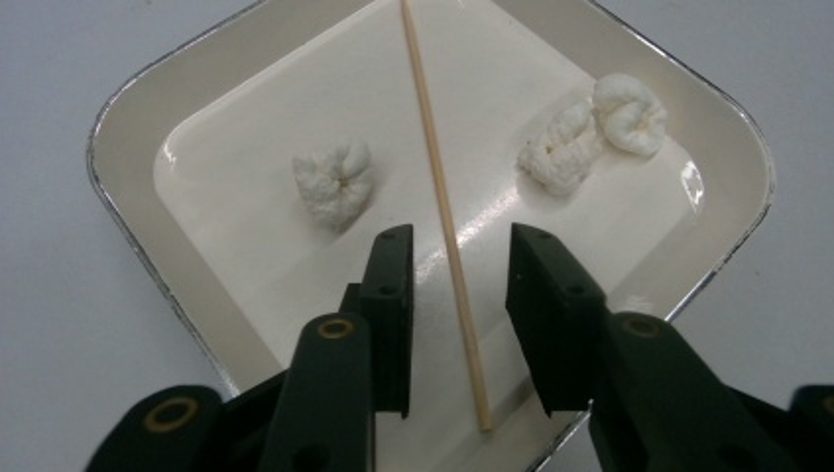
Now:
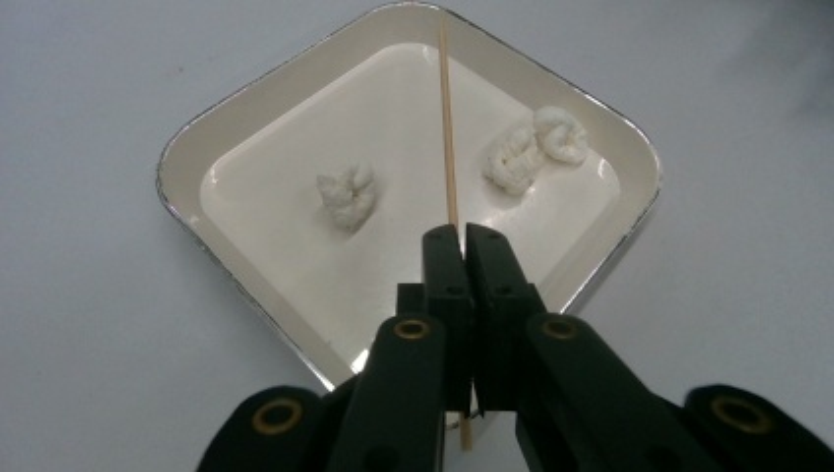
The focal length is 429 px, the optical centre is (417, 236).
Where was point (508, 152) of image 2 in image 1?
[555, 137]
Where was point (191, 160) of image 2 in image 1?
[140, 125]
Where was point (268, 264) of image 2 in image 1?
[228, 269]
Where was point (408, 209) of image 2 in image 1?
[414, 205]
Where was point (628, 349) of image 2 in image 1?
hidden
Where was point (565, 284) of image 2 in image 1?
hidden
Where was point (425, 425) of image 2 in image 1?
on the gripper
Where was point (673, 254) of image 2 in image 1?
[772, 292]
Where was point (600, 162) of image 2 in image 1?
[680, 155]
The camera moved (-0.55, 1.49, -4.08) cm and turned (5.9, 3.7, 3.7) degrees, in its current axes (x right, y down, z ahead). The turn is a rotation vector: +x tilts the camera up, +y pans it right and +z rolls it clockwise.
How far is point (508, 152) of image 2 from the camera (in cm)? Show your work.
In image 1: (555, 137)
Lens distortion: small
With the camera's turn undone = (555, 137) rotated by (-5.9, -3.7, -3.7) degrees = (518, 176)
Disparity in y = 176 - 152 = 24 px
Pixels from centre = 176 - 236 = -60 px
Depth = (focal length × move down - pixels from centre × move ahead) / disparity = (429 × 1.49 - (-60) × (-4.08)) / 24 = (639.21 - 244.8) / 24 = 394.41 / 24 = 16.4 cm
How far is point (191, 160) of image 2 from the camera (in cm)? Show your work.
In image 1: (140, 125)
Lens distortion: small
With the camera's turn undone = (140, 125) rotated by (-5.9, -3.7, -3.7) degrees = (99, 186)
Disparity in x = 99 - 191 = -92 px
Pixels from centre = 99 - 417 = -318 px
Depth = (focal length × move right - pixels from centre × move ahead) / disparity = (429 × (-0.55) - (-318) × (-4.08)) / (-92) = (-235.95 - 1297.44) / (-92) = -1533.39 / (-92) = 16.7 cm
